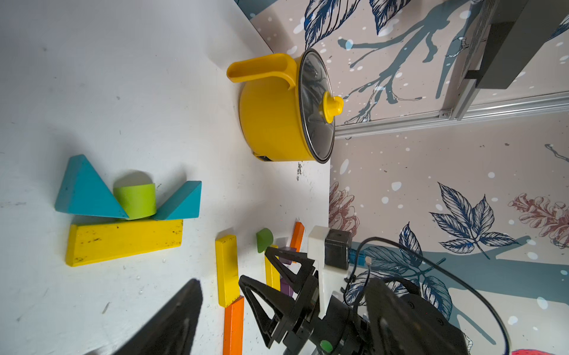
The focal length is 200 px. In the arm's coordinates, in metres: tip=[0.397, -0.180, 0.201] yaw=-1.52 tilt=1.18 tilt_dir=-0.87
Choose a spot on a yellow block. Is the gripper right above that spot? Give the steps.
Yellow block: at (97, 243)
Where the gripper would land: (112, 249)
Gap right in the image ≈ -0.011 m
Gap up in the image ≈ 0.007 m
Image right, in the arm's axes = (cos(yaw), sin(yaw)) = (cos(-1.52), sin(-1.52)) = (0.051, -0.999)
Image up, in the arm's axes = (-sin(yaw), cos(yaw)) = (0.999, 0.051)
Move = gap right · image right + gap up · image up = -0.011 · (0.051, -0.999) + 0.007 · (0.999, 0.051) = (0.006, 0.011) m
Goal = tip + move = (0.397, -0.180) + (0.006, 0.011) = (0.403, -0.169) m
Distance to move = √(0.006² + 0.011²) = 0.013 m
Lined up (within 0.02 m)? 0.013 < 0.02, so yes
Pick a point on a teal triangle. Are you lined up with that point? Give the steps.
Teal triangle: at (86, 197)
Where the gripper would land: (112, 249)
Gap right in the image ≈ -0.025 m
Gap up in the image ≈ 0.041 m
Image right, in the arm's axes = (cos(yaw), sin(yaw)) = (cos(-1.52), sin(-1.52)) = (0.051, -0.999)
Image up, in the arm's axes = (-sin(yaw), cos(yaw)) = (0.999, 0.051)
Move = gap right · image right + gap up · image up = -0.025 · (0.051, -0.999) + 0.041 · (0.999, 0.051) = (0.040, 0.027) m
Goal = tip + move = (0.397, -0.180) + (0.040, 0.027) = (0.437, -0.153) m
Distance to move = √(0.040² + 0.027²) = 0.048 m
Lined up (within 0.02 m)? 0.048 ≥ 0.02, so no
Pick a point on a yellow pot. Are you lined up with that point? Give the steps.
Yellow pot: at (289, 107)
Where the gripper would land: (112, 249)
Gap right in the image ≈ 0.151 m
Gap up in the image ≈ 0.160 m
Image right, in the arm's axes = (cos(yaw), sin(yaw)) = (cos(-1.52), sin(-1.52)) = (0.051, -0.999)
Image up, in the arm's axes = (-sin(yaw), cos(yaw)) = (0.999, 0.051)
Move = gap right · image right + gap up · image up = 0.151 · (0.051, -0.999) + 0.160 · (0.999, 0.051) = (0.168, -0.143) m
Goal = tip + move = (0.397, -0.180) + (0.168, -0.143) = (0.565, -0.323) m
Distance to move = √(0.168² + (-0.143)²) = 0.221 m
Lined up (within 0.02 m)? 0.221 ≥ 0.02, so no
